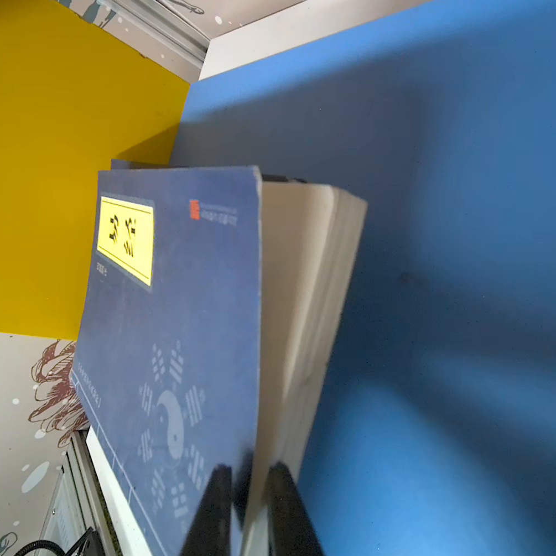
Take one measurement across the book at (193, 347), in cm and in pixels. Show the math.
Physical size ≈ 13.4 cm
Edge pixels: (145, 542), (239, 167)
Apparent size = sqrt((239 - 145)^2 + (542 - 167)^2) = 387 px
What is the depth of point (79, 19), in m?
0.24
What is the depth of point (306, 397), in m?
0.10
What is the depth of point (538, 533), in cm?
8.4
